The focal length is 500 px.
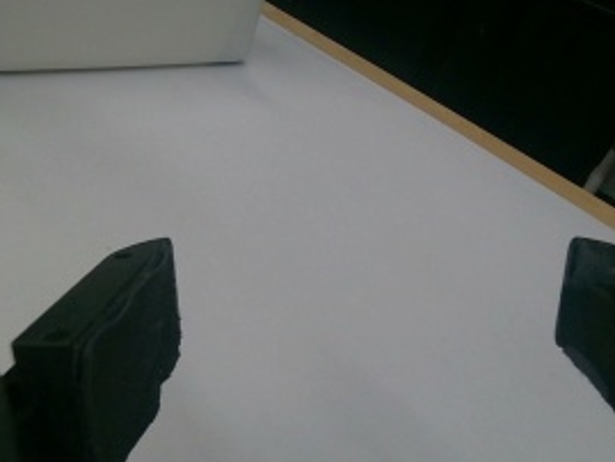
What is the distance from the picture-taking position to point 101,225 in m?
0.24

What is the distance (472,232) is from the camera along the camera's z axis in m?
0.33

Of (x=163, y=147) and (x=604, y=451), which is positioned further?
(x=163, y=147)

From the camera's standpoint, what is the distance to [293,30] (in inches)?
23.05

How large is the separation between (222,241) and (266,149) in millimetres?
103

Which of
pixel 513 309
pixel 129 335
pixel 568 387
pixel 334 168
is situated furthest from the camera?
pixel 334 168

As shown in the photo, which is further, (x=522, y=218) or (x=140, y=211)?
(x=522, y=218)

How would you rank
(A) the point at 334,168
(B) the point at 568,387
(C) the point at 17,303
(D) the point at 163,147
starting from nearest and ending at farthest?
1. (C) the point at 17,303
2. (B) the point at 568,387
3. (D) the point at 163,147
4. (A) the point at 334,168

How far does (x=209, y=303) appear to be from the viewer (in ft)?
0.73

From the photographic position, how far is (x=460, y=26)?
4.833 ft

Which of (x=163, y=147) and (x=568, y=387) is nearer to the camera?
(x=568, y=387)

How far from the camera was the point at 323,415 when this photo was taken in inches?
7.61

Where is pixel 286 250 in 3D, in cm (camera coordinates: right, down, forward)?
(-1.1, 1.0, 26.3)

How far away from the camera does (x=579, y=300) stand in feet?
0.29

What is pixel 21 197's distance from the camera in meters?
0.24

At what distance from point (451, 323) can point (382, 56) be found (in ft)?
4.84

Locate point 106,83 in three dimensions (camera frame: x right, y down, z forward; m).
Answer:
(-0.140, -0.103, 0.350)

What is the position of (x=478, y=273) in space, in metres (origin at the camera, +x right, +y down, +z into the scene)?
(0.103, 0.025, 0.294)

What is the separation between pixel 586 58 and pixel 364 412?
161.5cm

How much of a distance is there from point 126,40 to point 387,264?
0.25m

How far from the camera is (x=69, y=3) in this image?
0.32 m

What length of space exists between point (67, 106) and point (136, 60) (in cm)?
7.9

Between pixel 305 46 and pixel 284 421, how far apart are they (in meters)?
0.43
